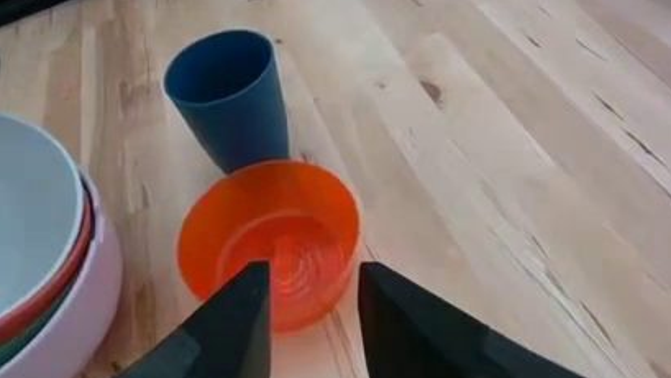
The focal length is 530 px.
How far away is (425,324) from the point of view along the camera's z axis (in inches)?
3.12

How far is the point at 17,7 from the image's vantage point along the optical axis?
0.682 metres

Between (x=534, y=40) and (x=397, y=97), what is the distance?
0.125 meters

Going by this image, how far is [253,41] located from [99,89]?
25.6cm

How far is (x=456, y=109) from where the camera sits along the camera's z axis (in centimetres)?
43.6

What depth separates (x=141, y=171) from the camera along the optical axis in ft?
1.477

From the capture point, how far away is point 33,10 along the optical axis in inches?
27.05

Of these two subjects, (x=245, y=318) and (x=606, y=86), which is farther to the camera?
(x=606, y=86)

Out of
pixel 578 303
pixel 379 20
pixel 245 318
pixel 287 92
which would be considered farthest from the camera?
pixel 379 20

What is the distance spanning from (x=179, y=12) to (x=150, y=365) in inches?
24.32

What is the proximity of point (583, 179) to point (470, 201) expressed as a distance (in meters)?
0.073

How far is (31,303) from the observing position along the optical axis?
0.841 feet

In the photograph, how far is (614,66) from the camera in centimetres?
43.7

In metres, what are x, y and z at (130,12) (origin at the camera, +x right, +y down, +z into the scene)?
(-0.257, -0.221, 0.637)

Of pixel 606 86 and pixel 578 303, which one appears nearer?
pixel 578 303

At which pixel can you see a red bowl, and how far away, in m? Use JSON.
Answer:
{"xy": [73, 260], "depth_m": 0.278}

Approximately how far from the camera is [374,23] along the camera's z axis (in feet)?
1.728

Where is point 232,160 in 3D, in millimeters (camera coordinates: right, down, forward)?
(-77, -21, 387)
